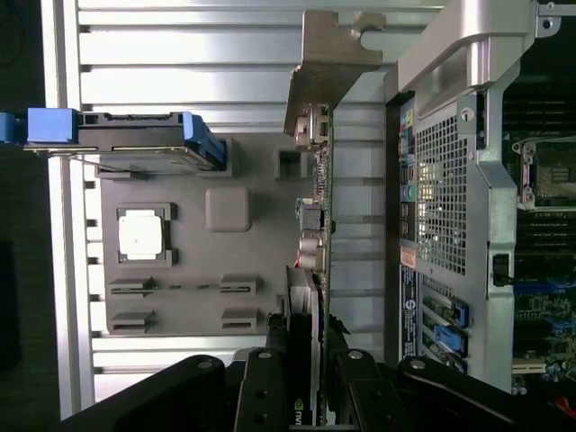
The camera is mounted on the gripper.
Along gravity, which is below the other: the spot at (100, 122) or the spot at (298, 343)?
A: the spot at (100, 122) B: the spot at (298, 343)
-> A: the spot at (100, 122)
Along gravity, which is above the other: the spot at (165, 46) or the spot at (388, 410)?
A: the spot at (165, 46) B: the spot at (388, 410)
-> B: the spot at (388, 410)
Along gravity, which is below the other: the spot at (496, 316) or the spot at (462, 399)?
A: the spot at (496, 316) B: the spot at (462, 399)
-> A: the spot at (496, 316)
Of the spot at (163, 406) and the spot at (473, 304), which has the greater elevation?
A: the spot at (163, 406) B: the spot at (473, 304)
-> A: the spot at (163, 406)
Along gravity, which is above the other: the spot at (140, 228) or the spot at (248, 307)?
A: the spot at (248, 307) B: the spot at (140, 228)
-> B: the spot at (140, 228)
